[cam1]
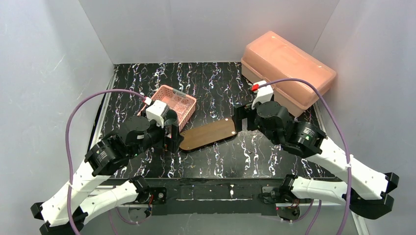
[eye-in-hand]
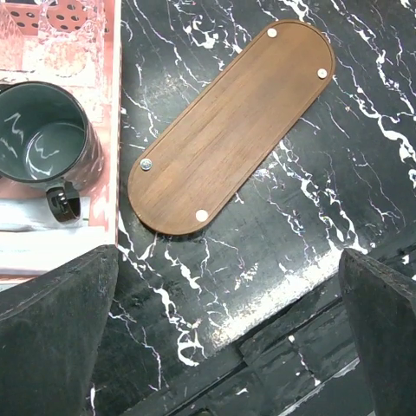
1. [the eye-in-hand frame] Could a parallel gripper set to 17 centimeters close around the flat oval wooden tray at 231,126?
Yes.
